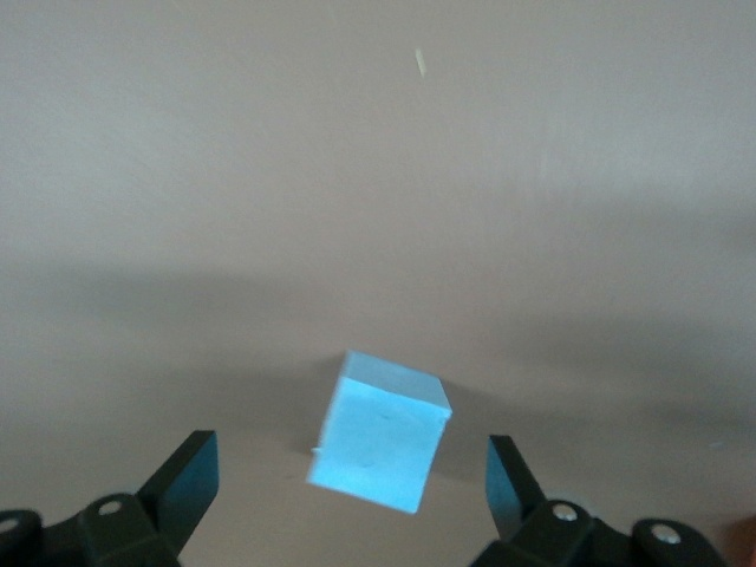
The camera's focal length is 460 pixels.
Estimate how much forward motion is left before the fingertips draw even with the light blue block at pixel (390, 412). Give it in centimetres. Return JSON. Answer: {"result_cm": 6.8}
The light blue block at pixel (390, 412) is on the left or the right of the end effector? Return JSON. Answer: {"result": "right"}
